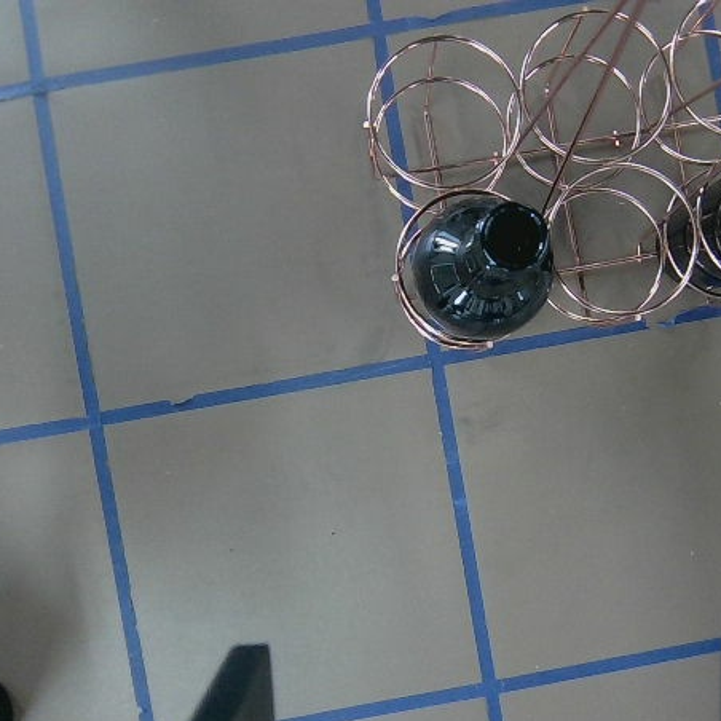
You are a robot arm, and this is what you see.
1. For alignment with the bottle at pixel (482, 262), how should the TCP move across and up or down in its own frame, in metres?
It's 0.005 m right and 0.093 m up.
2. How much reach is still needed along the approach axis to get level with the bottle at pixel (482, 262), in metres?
That'd be 0.129 m.
